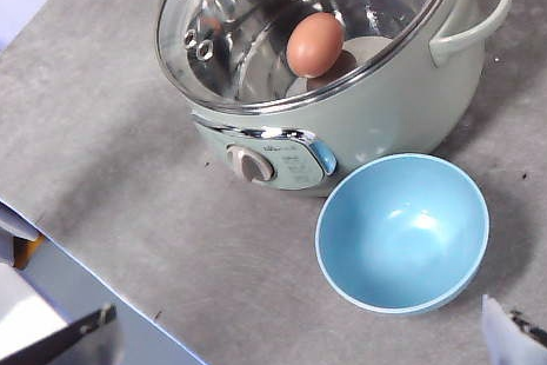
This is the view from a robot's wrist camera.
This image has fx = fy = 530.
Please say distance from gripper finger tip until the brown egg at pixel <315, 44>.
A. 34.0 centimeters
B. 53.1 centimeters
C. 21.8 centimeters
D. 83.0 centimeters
A.
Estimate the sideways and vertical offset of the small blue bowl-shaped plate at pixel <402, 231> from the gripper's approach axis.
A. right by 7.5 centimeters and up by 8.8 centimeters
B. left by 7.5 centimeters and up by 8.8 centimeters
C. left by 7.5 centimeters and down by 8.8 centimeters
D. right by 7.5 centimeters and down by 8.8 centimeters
D.
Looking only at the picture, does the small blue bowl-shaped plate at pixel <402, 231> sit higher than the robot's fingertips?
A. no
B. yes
B.
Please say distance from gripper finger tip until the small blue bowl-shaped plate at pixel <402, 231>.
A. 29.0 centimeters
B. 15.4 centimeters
A.
